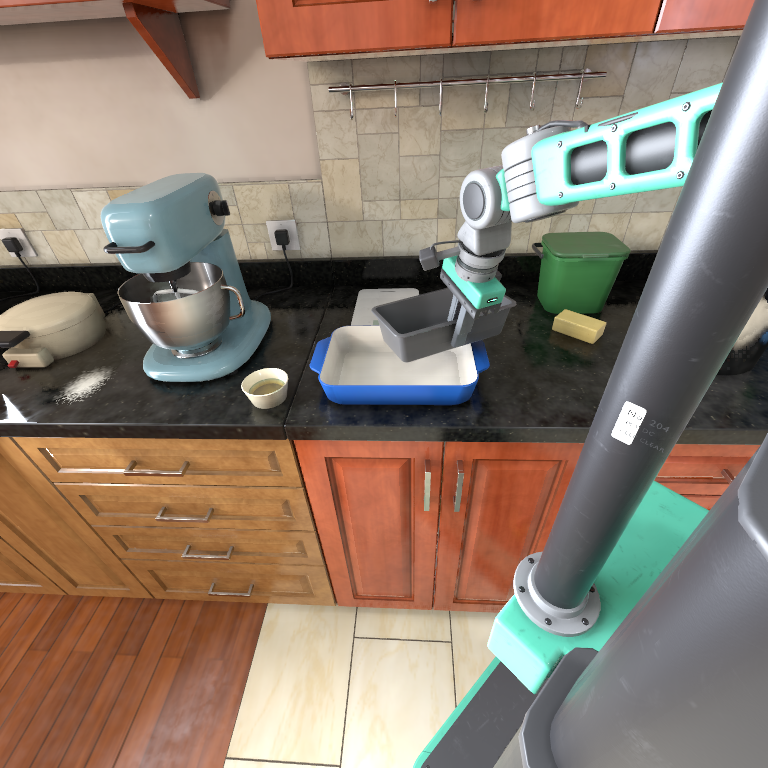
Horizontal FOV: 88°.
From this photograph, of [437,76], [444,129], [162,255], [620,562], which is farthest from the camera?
[444,129]

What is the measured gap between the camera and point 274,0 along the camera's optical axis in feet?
1.963

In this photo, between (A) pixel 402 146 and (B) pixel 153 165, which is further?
(B) pixel 153 165

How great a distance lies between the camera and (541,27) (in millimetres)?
600

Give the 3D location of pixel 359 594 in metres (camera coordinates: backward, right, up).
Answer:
(-1.205, -0.074, -0.638)

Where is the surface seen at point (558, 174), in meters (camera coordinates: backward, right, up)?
(-0.398, 0.175, 0.210)

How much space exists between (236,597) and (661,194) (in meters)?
1.670

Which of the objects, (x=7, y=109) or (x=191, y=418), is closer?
(x=191, y=418)

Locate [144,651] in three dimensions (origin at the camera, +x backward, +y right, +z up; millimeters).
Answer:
(-1266, -763, -852)

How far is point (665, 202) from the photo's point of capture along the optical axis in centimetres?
103.0

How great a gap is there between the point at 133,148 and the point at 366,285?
2.280 feet

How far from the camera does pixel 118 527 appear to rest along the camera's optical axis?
1.033m

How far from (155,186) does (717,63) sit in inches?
47.59

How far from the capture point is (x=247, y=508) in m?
0.946

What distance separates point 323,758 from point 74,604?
1009 mm

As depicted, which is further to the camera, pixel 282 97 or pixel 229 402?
pixel 282 97

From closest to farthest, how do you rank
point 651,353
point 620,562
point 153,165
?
point 651,353
point 620,562
point 153,165

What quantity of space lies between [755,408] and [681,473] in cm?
17.0

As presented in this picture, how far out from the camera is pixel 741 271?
188mm

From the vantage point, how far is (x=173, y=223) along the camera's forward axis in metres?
0.714

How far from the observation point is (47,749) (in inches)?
42.85

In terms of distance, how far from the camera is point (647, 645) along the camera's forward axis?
0.177 meters

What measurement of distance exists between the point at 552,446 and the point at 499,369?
0.615ft
